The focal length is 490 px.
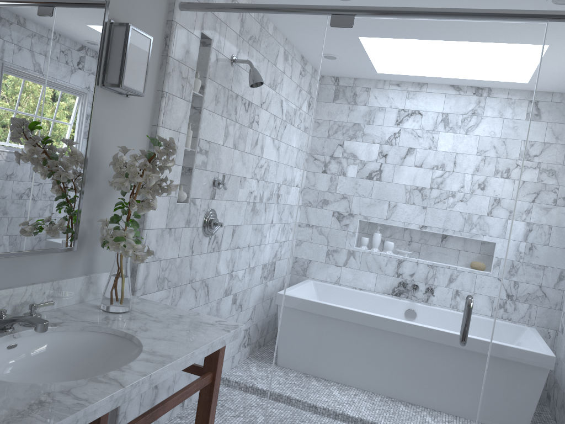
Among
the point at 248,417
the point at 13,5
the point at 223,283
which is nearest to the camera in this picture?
the point at 13,5

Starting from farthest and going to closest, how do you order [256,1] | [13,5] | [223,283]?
[223,283]
[256,1]
[13,5]

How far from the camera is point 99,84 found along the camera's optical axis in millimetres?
1916

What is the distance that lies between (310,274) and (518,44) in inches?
162

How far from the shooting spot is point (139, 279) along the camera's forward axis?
2.31m

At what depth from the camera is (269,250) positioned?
229 inches

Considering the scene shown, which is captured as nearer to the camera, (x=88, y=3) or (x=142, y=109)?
(x=88, y=3)

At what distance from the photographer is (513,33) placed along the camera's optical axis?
577cm

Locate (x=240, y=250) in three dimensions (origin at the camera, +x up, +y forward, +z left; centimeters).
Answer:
(-43, 543, 47)

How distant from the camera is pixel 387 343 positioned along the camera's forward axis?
190 inches

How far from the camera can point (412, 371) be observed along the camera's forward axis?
4693 millimetres

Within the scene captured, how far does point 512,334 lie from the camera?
534 cm

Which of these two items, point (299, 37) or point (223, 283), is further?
point (299, 37)

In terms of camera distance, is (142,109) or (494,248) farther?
(494,248)

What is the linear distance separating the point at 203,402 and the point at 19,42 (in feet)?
4.74

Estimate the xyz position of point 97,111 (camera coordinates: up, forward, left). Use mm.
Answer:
(398, 1932, 731)

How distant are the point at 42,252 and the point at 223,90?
179 inches

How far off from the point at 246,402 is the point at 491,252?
3.34 metres

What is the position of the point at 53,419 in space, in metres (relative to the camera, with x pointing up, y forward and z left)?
(-0.46, 1.09, 0.51)

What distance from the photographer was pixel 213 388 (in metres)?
1.93

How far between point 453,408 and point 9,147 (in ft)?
14.4

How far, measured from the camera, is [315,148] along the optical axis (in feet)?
22.5

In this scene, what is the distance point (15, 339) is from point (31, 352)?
8 cm
